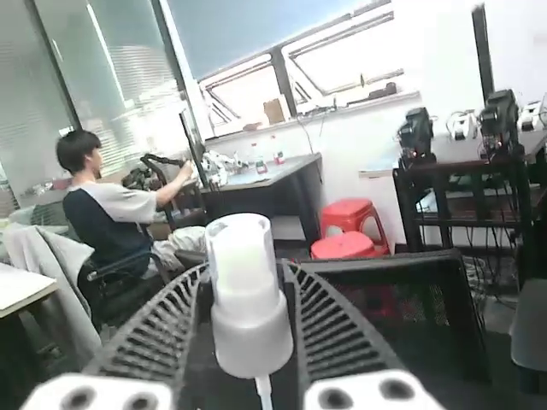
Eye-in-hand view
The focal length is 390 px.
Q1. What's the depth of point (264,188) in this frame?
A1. Point (264,188) appears at a camera distance of 2.16 meters.

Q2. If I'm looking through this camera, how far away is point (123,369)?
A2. Point (123,369) has a depth from the camera of 0.08 meters.

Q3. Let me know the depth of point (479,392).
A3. The camera is separated from point (479,392) by 0.46 meters.

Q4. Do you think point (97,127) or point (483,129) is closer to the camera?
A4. In the depth comparison of point (97,127) and point (483,129), the closer one is point (483,129).

